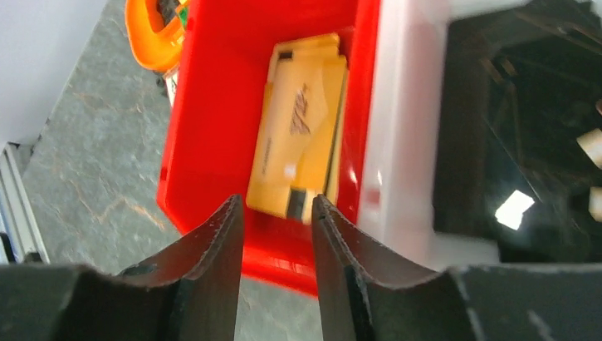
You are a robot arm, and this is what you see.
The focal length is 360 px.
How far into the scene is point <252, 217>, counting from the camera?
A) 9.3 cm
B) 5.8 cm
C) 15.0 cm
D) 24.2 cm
D
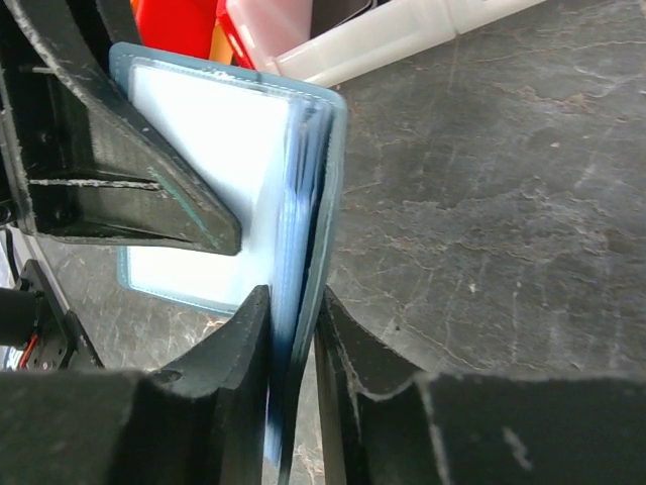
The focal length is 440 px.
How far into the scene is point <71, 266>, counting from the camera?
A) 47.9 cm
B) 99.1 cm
A
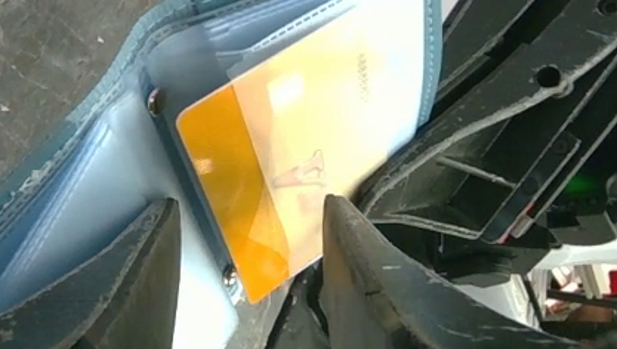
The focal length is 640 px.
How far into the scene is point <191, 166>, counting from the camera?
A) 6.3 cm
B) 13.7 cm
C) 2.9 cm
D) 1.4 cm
B
